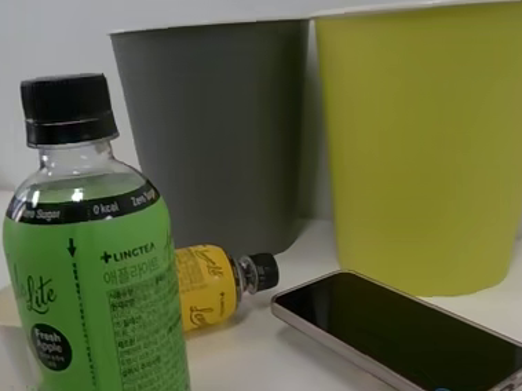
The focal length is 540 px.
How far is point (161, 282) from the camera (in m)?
0.203
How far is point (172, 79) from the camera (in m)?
0.469
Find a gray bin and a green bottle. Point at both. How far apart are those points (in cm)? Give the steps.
Gray bin: at (212, 131), depth ≈ 49.1 cm
Green bottle: at (110, 365), depth ≈ 19.9 cm
Offset in the image plane ≈ 15.5 cm
Depth offset = 49.1 − 19.9 = 29.2 cm
Distance = √(offset in the image plane² + depth offset²) = √(15.5² + 29.2²) = 33.1 cm
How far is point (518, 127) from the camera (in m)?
0.410
